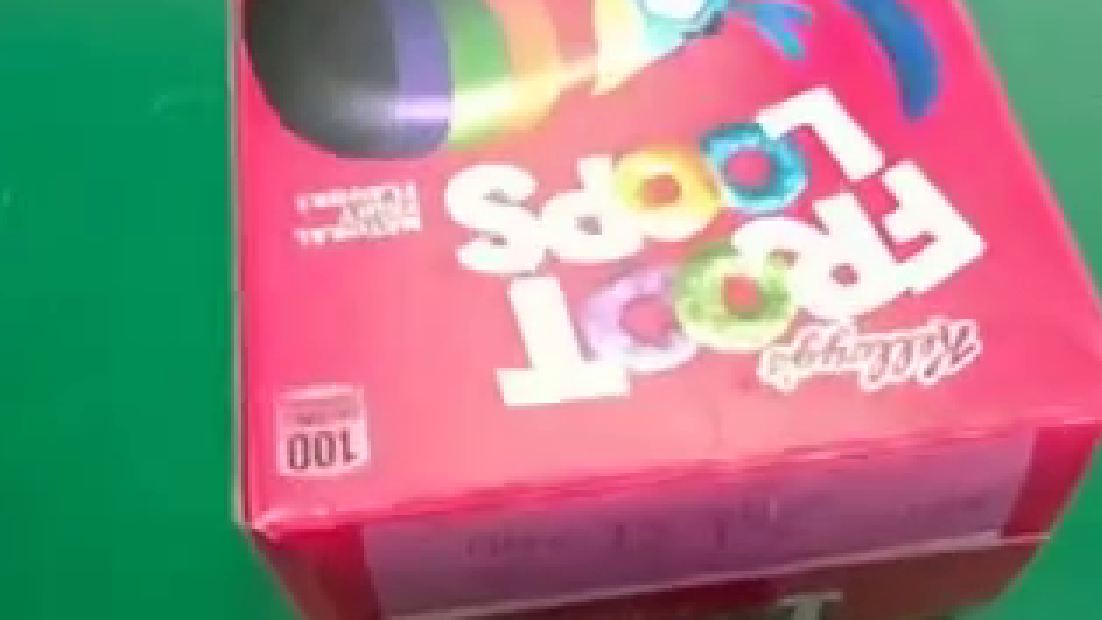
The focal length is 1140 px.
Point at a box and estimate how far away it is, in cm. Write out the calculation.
Position in the image: (690, 373)
Edge pixels: (238, 273), (1074, 256)
Size in the image = sqrt((1074 - 238)^2 + (273 - 256)^2) = 836 px
True size: about 6.8 cm
Depth = focal length * true size / size in the image = 1140 * 6.8 / 836 = 9.3 cm
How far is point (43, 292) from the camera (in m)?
0.14
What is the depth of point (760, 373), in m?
0.09
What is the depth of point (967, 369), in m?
0.09
